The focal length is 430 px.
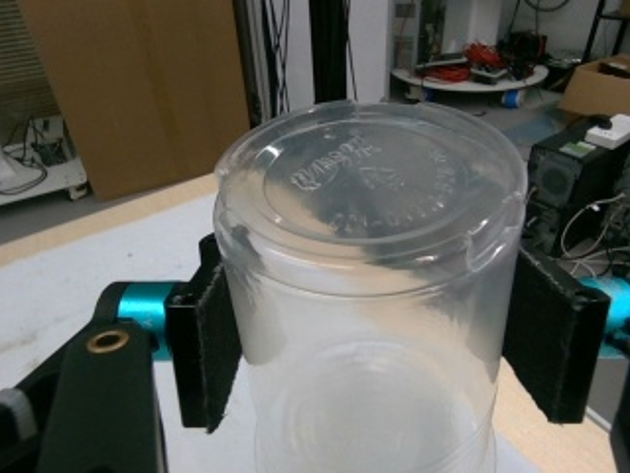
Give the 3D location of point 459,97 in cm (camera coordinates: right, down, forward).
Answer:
(93.4, -89.5, 273.8)

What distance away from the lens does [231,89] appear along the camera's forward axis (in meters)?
1.88

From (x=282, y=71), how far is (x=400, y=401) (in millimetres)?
1186

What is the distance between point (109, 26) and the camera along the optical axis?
5.074 ft

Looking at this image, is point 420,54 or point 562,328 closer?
point 562,328

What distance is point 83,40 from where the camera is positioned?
5.028 ft

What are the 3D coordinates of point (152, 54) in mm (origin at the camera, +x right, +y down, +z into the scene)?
(-631, -710, 1665)

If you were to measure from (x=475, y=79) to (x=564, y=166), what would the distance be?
1.58m

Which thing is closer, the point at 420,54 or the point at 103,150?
the point at 103,150

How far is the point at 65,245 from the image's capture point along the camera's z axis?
510 millimetres

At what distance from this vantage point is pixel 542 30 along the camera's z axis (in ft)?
9.27

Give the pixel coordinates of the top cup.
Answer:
[367,296]

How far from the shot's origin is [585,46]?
2.52 meters

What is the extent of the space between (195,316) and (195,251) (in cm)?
42.3

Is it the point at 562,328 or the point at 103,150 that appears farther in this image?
the point at 103,150

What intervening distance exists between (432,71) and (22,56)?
2229 mm

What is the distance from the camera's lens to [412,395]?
0.08m

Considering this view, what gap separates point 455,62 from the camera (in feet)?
8.77
